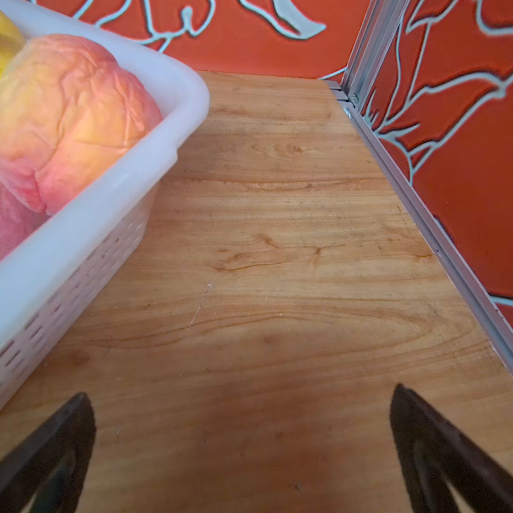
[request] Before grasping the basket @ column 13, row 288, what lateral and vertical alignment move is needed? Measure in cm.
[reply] 5.9 cm to the left / 4.1 cm up
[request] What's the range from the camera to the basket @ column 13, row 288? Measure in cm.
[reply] 7.8 cm
